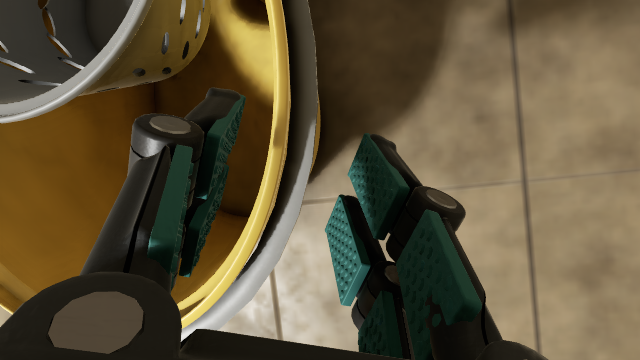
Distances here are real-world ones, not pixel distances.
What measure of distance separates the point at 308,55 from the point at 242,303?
15.7 centimetres

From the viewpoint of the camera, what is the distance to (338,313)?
0.459 meters

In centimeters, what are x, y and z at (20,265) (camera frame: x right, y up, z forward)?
(-21.0, -6.0, 23.8)

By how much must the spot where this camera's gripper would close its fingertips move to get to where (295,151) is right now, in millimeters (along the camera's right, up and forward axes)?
(-3, 21, 74)

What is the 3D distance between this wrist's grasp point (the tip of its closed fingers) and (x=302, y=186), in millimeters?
76

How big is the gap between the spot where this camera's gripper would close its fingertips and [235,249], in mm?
91

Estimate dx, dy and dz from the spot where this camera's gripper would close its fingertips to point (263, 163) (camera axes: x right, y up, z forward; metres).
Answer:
(-0.064, 0.026, 0.327)

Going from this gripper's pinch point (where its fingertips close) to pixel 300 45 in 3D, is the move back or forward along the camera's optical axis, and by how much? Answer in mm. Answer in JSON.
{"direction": "forward", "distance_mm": 70}

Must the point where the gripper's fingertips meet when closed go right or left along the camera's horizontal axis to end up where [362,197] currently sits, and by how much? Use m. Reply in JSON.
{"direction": "right", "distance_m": 0.027}

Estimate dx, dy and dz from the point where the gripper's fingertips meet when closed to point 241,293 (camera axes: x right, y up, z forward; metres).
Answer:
(-0.038, -0.067, 0.084)

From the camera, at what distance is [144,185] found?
0.063 metres

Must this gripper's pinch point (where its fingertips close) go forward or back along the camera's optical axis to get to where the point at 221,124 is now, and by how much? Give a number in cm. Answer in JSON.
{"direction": "back", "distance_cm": 3.4}

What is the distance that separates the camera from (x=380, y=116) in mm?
431

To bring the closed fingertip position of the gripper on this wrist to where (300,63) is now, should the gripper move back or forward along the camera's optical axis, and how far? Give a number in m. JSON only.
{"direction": "forward", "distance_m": 0.070}

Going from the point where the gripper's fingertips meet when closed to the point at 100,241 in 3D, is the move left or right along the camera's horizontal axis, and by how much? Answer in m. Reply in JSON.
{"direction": "left", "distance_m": 0.022}

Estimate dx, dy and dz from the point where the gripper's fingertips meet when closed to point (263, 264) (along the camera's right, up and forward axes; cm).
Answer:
(-2.3, -4.9, 8.1)

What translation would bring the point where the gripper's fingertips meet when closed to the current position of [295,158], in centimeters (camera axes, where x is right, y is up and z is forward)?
(-0.3, 1.6, 7.4)

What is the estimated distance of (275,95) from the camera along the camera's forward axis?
191mm
